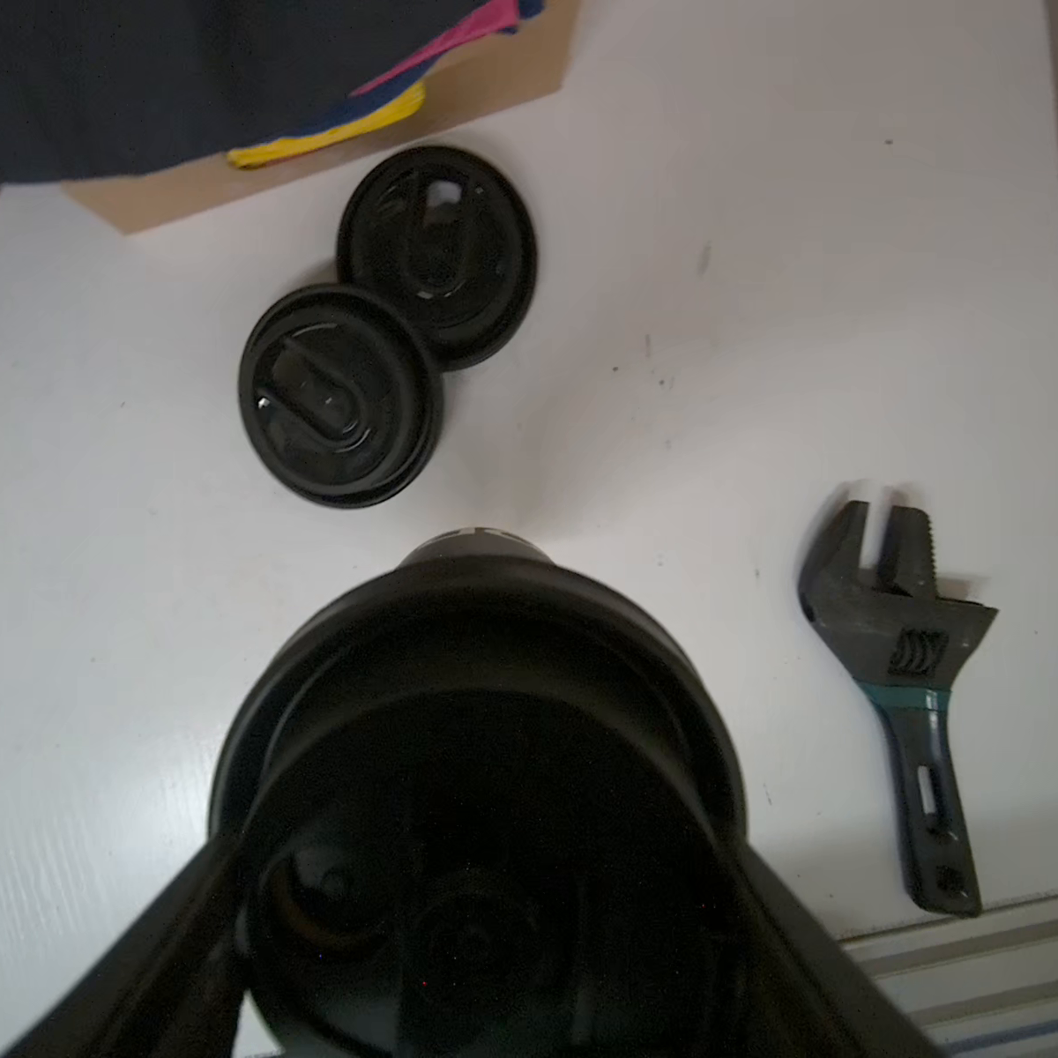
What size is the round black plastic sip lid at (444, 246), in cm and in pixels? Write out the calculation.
Real size ≈ 8.5 cm
Edges: (365, 177), (524, 316)
Apparent size = √((524 - 365)² + (316 - 177)²) = 211 px
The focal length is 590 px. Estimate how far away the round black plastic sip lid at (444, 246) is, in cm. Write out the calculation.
Distance = focal length × real size / apparent size = 590 × 8.5 / 211 = 23.8 cm
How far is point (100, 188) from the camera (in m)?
0.22
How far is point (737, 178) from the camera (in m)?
0.27
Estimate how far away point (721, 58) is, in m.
0.26
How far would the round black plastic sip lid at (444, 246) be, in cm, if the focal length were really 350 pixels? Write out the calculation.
Distance = focal length × real size / apparent size = 350 × 8.5 / 211 = 14.1 cm
